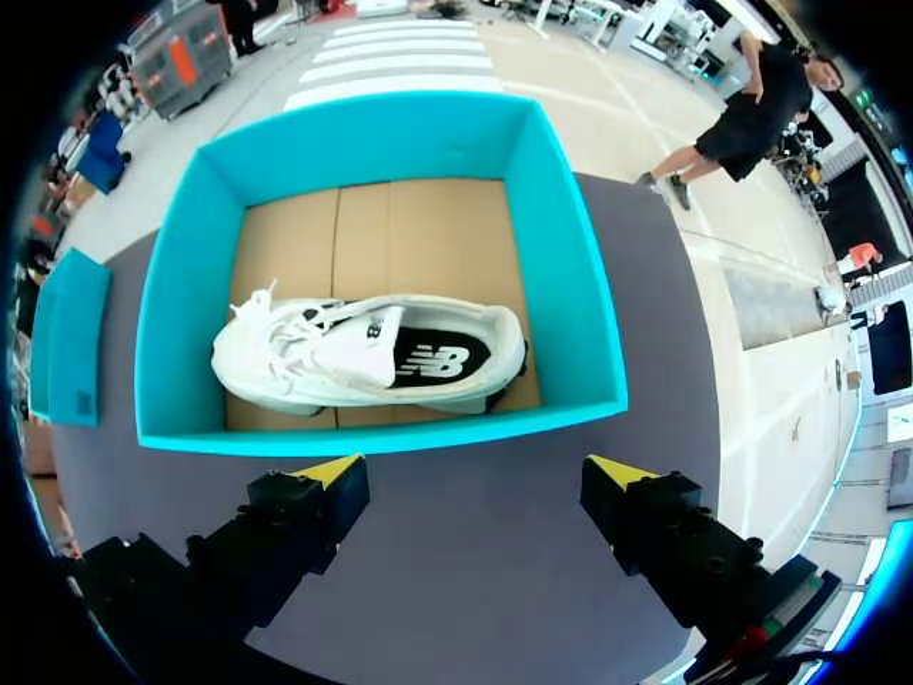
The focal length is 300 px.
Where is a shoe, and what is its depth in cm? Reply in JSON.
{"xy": [679, 189], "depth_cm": 147.4}
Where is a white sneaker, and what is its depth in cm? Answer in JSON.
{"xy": [303, 357], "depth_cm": 18.9}
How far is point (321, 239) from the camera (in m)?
0.296
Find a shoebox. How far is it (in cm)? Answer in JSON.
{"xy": [430, 193], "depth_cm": 32.5}
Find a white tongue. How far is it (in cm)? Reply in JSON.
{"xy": [357, 350], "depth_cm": 18.6}
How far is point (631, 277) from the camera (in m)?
0.364
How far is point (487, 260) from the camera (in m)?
0.323
